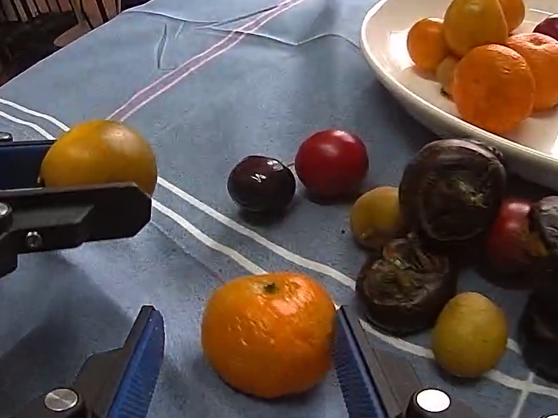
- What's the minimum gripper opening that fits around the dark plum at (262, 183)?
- 29 mm
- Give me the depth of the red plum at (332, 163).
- 184 mm
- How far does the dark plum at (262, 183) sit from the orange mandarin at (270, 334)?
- 81 mm
